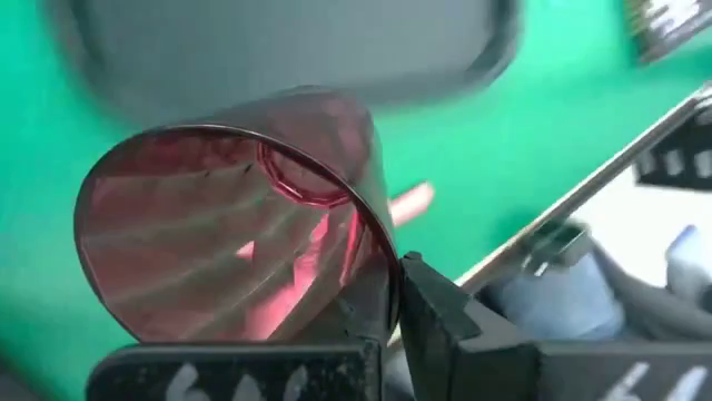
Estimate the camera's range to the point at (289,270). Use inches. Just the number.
6.0
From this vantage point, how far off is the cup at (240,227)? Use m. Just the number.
0.149
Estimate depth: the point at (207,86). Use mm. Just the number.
280
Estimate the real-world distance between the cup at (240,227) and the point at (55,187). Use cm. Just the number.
20.9
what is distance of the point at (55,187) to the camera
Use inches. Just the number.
10.3
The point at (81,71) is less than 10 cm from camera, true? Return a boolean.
false
